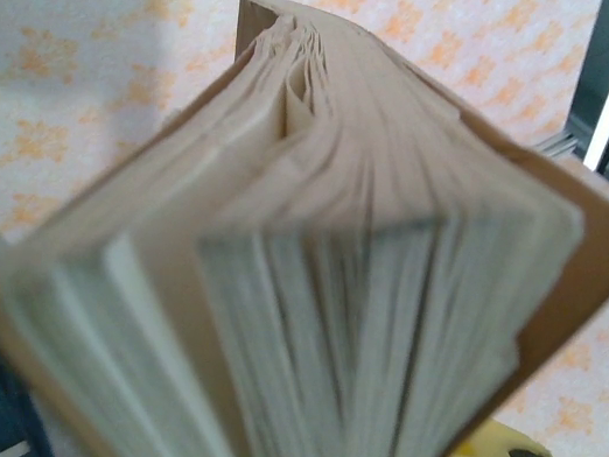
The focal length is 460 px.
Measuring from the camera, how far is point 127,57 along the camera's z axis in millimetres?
456

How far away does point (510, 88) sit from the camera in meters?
0.739

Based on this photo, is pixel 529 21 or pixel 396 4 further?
pixel 529 21

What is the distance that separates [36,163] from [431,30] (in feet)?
1.630

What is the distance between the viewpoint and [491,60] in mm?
674

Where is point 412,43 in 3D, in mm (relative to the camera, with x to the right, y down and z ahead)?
(141, -242, 593)

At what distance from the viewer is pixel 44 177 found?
1.683ft

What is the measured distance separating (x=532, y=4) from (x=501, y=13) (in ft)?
0.181

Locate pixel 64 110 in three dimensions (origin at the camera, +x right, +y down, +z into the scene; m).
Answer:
(-0.240, -0.119, 0.468)

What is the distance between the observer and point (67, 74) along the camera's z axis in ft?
1.456

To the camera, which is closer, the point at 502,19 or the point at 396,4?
the point at 396,4

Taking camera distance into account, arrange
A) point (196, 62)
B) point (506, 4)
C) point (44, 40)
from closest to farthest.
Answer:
point (44, 40)
point (196, 62)
point (506, 4)

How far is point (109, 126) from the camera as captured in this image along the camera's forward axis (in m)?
0.501

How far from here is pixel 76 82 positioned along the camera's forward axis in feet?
1.485

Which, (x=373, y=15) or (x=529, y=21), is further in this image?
(x=529, y=21)

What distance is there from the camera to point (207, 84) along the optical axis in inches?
20.17

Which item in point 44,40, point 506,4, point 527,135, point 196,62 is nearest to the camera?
point 44,40

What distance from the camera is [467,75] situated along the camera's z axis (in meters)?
0.678

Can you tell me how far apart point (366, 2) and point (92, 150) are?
1.152 feet

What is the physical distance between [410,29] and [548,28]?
26.4 centimetres

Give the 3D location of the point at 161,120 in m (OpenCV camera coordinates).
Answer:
(-0.160, -0.121, 0.522)

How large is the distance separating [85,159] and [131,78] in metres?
0.110

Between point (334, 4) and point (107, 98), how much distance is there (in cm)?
26.4
